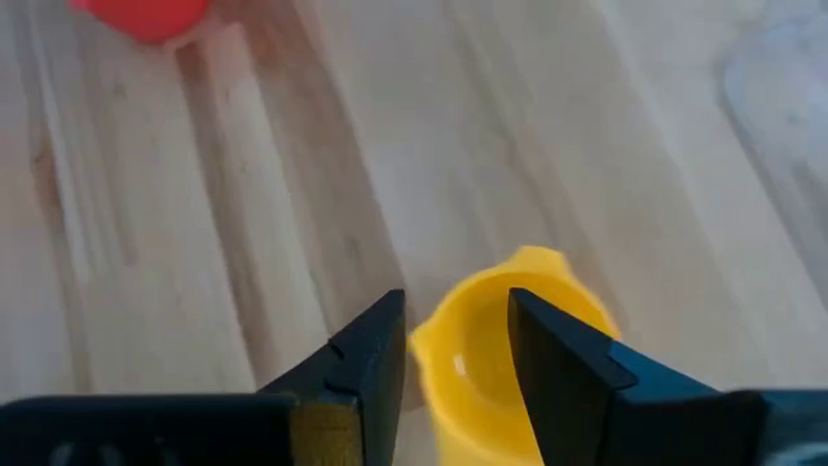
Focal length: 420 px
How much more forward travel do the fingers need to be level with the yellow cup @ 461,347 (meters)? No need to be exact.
0.06 meters

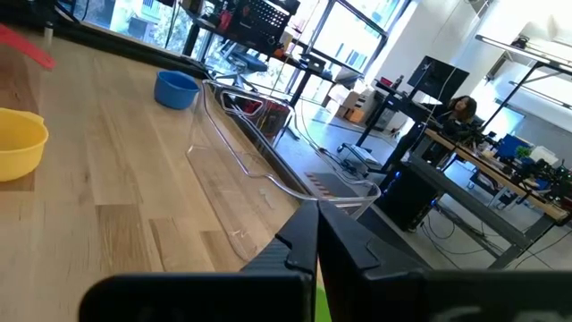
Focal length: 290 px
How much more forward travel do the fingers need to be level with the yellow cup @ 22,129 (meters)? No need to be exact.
0.17 meters

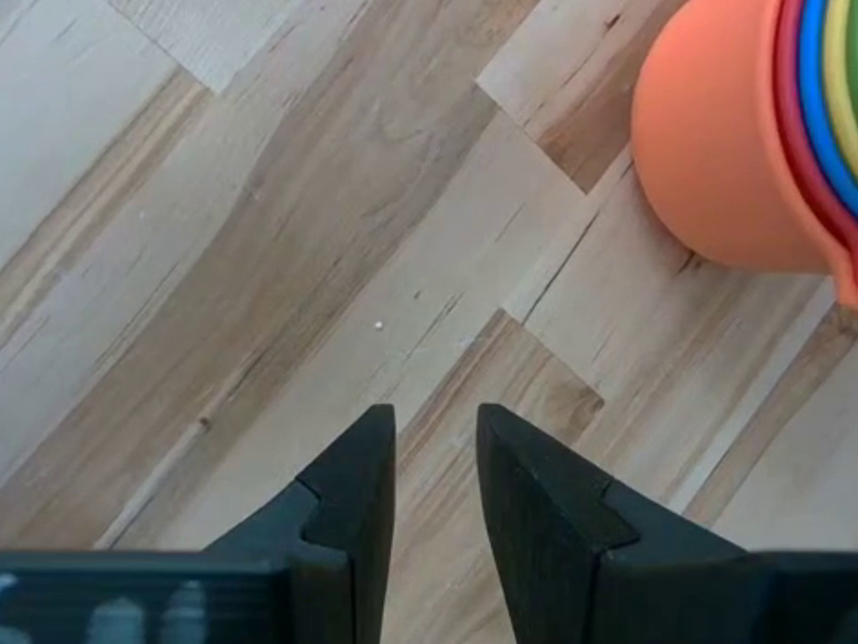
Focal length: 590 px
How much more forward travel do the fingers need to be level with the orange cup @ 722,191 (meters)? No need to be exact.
0.04 meters

